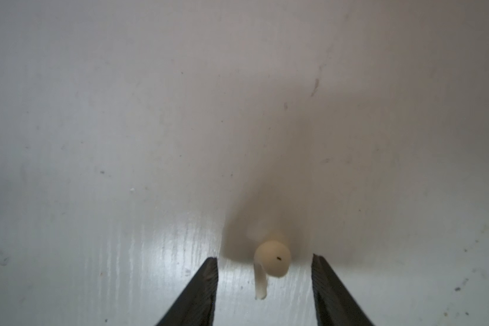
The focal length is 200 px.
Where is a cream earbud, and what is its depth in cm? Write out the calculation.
Location: (272, 255)
Edge pixels: (254, 269), (288, 269)
Size in pixels = 288 - 254 = 34 px
Real size ≈ 1.9 cm
Distance from the camera = focal length · real size / size in pixels = 200 · 1.9 / 34 = 11.2 cm
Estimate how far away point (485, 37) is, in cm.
10.1
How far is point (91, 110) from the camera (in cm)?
9.4
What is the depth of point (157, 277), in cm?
10.6
